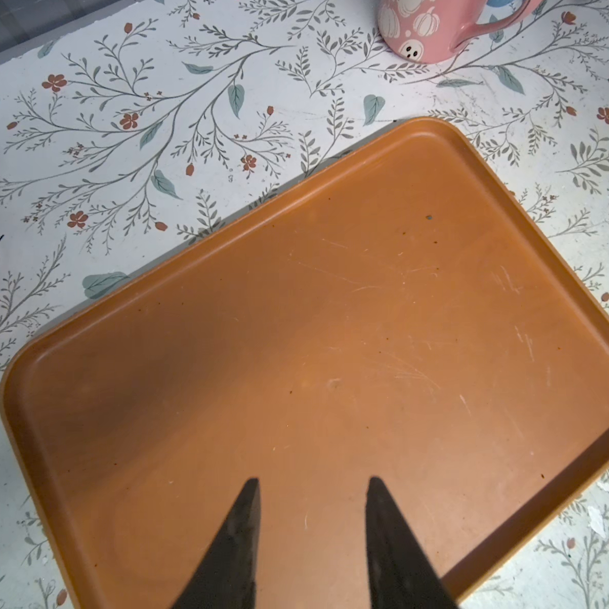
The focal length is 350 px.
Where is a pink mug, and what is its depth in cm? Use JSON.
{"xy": [426, 25], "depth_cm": 27.6}
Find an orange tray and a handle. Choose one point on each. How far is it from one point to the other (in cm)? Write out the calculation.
Orange tray: at (378, 332), depth ≈ 24.9 cm
Handle: at (474, 29), depth ≈ 27.8 cm
Offset across the image ≈ 24.1 cm
Depth offset = 27.8 - 24.9 = 2.9 cm
Straight-line distance = sqrt(offset across the image^2 + depth offset^2) = sqrt(24.1^2 + 2.9^2) = 24.3 cm
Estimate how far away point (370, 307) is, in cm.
25.3
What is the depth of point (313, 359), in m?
0.243
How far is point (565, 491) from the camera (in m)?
0.223
